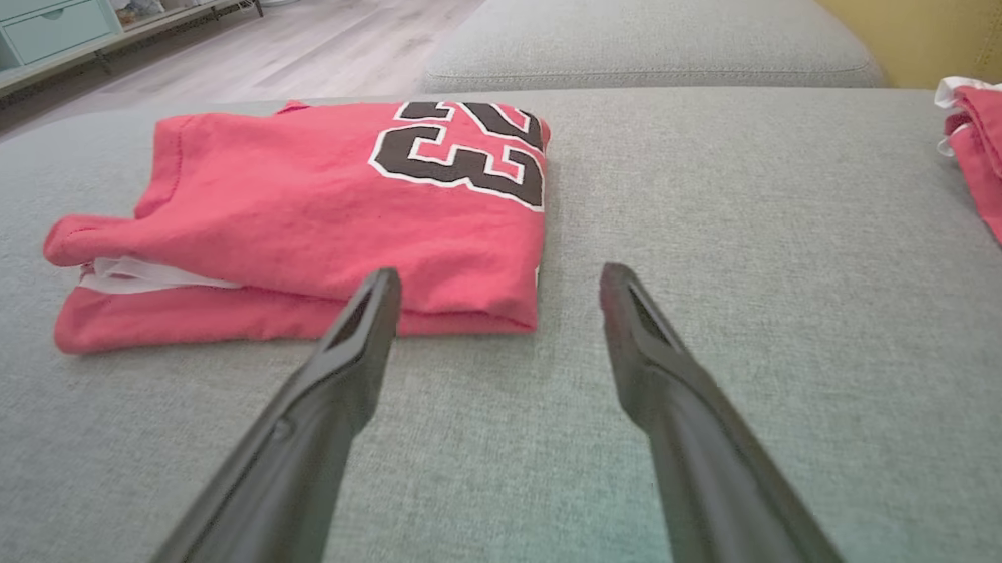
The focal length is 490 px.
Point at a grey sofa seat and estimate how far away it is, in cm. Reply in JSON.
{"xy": [927, 381], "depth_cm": 15.7}
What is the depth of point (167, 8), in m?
2.427
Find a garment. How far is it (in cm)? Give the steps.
Pixel: (312, 195)
Edge pixels: (48, 234), (541, 212)
Apparent span = sqrt((541 - 48)**2 + (234 - 212)**2) = 493 px
Actual span ~ 21.4 cm
Depth = focal length * actual span / apparent span = 490 * 21.4 / 493 = 21.3 cm
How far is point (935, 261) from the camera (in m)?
0.197
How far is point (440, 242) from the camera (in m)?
0.186
